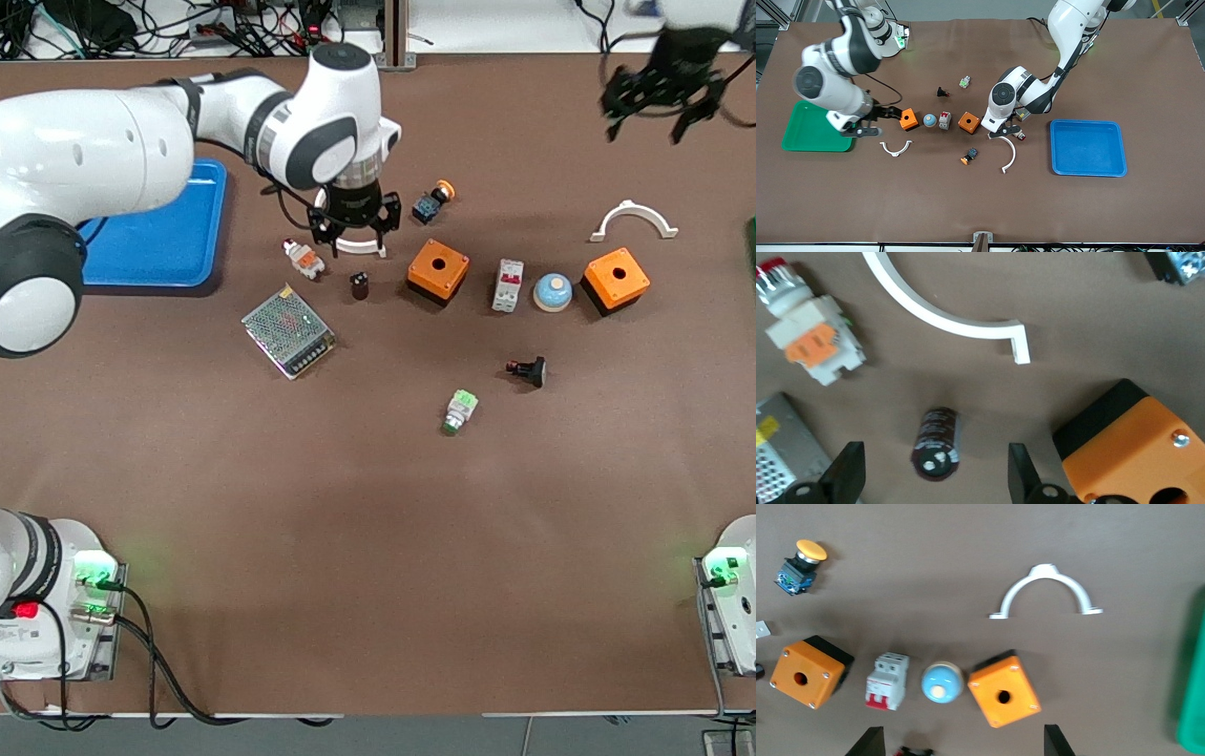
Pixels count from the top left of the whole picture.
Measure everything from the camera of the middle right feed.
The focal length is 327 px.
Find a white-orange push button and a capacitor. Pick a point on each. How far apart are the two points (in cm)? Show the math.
White-orange push button: pixel (814, 332), depth ≈ 19.3 cm
Capacitor: pixel (938, 443), depth ≈ 19.2 cm
Gap across the image ≈ 9.9 cm
Depth gap = 19.3 - 19.2 = 0.1 cm
Distance = √(gap across the image² + depth gap²) = √(9.9² + 0.1²) = 9.9 cm
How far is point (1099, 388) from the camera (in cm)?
22.5
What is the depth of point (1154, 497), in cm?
18.4
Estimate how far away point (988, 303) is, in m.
0.212
